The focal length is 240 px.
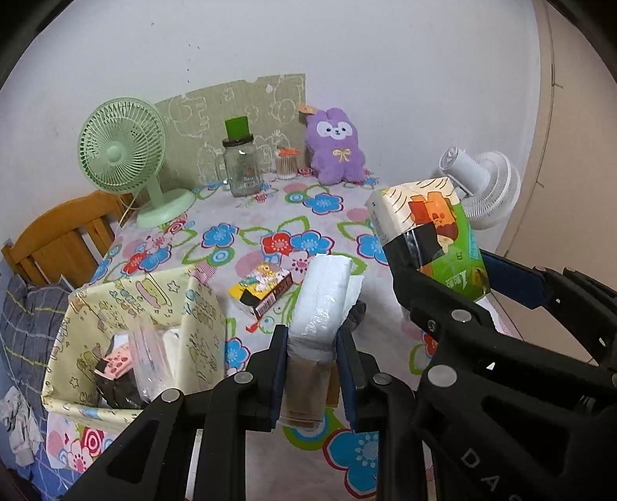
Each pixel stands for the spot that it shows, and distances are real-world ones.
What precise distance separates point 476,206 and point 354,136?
1.423ft

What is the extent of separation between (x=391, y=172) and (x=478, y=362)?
0.79 meters

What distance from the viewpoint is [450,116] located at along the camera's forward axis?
639mm

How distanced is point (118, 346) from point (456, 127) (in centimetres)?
107.2

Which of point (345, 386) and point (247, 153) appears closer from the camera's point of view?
point (345, 386)

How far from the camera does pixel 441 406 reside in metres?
0.04

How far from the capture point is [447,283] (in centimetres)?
10.1

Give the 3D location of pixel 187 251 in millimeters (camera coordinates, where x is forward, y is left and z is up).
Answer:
(403, 223, 1)

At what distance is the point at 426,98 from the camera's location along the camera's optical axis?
596 mm

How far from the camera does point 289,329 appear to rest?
0.11m

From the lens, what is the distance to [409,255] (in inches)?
4.12

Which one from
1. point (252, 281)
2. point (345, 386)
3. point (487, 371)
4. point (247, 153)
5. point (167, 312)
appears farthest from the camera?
point (247, 153)

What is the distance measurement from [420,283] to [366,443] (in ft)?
0.58

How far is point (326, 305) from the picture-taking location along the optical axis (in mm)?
119

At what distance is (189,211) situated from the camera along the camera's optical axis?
1.738ft

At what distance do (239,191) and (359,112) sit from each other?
0.41 metres

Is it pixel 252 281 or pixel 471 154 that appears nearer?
pixel 252 281

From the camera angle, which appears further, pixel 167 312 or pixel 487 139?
pixel 487 139

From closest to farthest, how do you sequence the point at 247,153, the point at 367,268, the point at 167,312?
1. the point at 167,312
2. the point at 367,268
3. the point at 247,153

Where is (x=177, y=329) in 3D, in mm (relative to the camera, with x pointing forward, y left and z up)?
(261, 167, -97)

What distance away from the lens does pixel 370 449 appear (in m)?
0.16

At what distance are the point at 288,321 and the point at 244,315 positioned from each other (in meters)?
0.06

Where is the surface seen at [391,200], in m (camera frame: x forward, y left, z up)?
(0.108, -0.039, 0.024)
